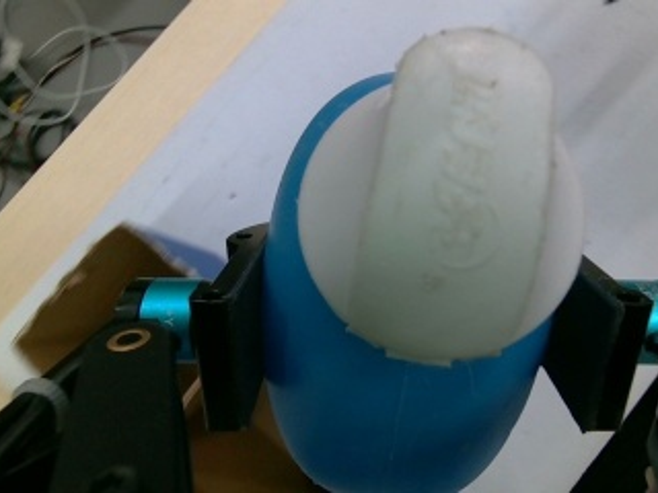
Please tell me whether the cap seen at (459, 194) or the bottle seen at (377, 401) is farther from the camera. the bottle
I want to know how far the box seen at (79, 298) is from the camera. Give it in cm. 29.7 cm
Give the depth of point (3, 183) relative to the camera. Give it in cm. 123.6 cm
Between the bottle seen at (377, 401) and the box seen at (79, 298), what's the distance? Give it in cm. 27.6 cm
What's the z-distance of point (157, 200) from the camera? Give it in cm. 44.4 cm
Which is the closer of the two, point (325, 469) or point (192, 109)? point (325, 469)
